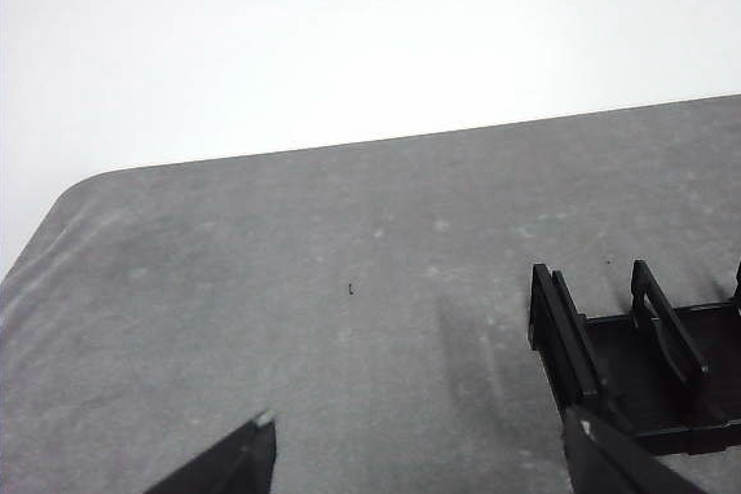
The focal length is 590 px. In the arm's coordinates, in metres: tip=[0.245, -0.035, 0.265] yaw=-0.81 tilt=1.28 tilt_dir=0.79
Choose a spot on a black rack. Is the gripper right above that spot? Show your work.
Black rack: at (683, 378)
Going straight down, the gripper lands: below the image
Error right in the image: about 0.152 m
Error up in the image: about 0.191 m
Image right, in the arm's axes = (cos(yaw), sin(yaw)) = (cos(-0.81), sin(-0.81)) = (0.689, -0.724)
Image up, in the arm's axes = (-sin(yaw), cos(yaw)) = (0.724, 0.689)
Move = error right * image right + error up * image up = 0.152 * (0.689, -0.724) + 0.191 * (0.724, 0.689) = (0.243, 0.022) m
Target = tip + move = (0.245, -0.035) + (0.243, 0.022) = (0.488, -0.013) m
Distance to move = sqrt(0.243^2 + 0.022^2) = 0.244 m
Lined up (within 0.02 m)? 0.244 >= 0.02, so no
